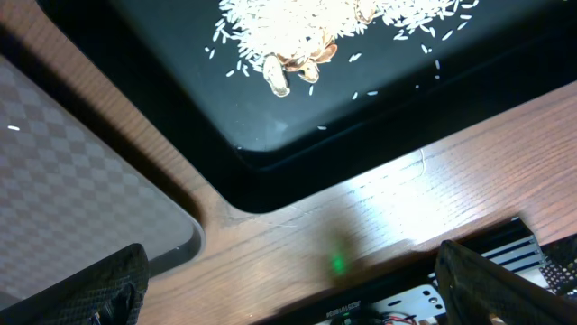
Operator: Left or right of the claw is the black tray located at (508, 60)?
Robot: right
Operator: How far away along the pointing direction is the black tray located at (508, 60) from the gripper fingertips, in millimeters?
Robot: 121 mm
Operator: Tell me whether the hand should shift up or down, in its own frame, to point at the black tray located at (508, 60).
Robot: up
